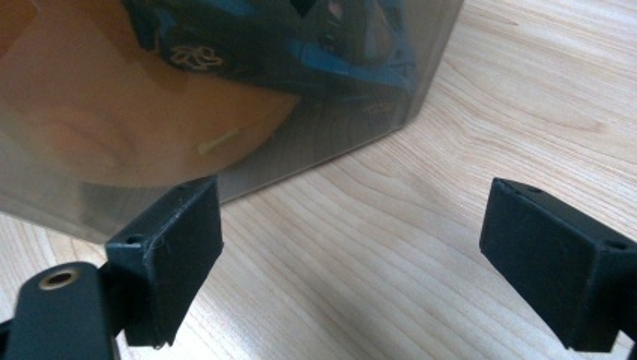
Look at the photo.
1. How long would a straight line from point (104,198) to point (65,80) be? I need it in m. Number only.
0.05
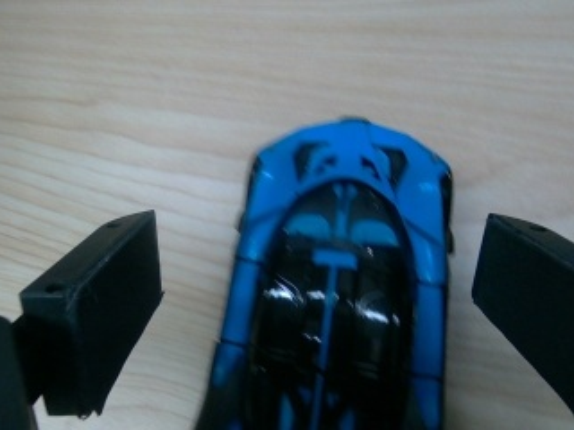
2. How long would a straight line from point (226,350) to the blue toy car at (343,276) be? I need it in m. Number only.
0.04
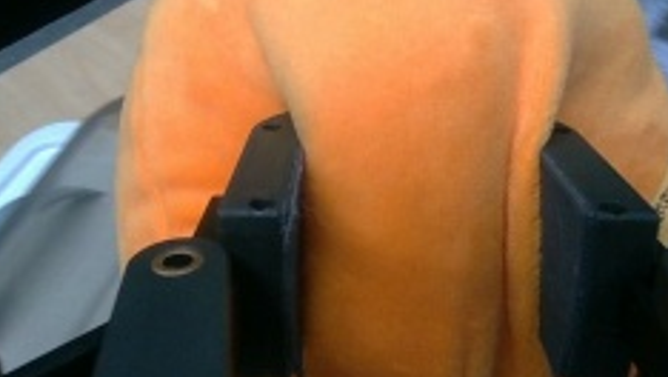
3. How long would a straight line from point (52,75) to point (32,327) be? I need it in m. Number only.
0.25
